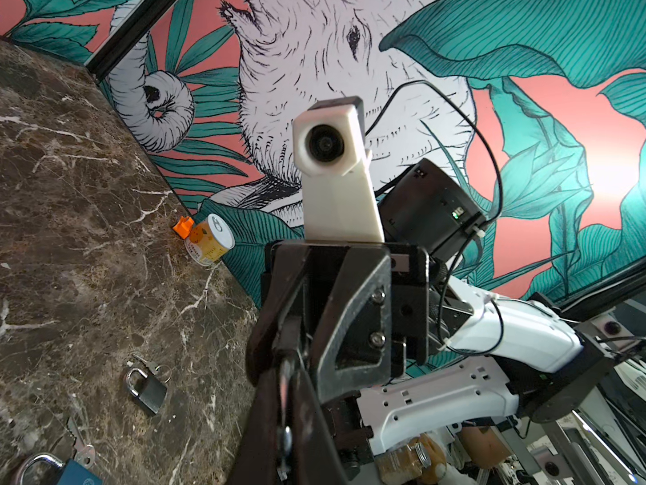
Suppose the camera faces due south. Is the dark padlock located at x=146, y=388 on the east or west side of the thin metal key located at x=284, y=439?
east
If the dark padlock located at x=146, y=388 and the thin metal key located at x=284, y=439 swapped places, would the dark padlock located at x=146, y=388 end up closer to the camera than it is now?
yes
Were the two exactly the same model, which would appear bigger in this gripper's view, the thin metal key located at x=284, y=439 or the dark padlock located at x=146, y=388?
the thin metal key
Would denying that the thin metal key located at x=284, y=439 is to the right of the dark padlock located at x=146, y=388 be a mistake?
yes
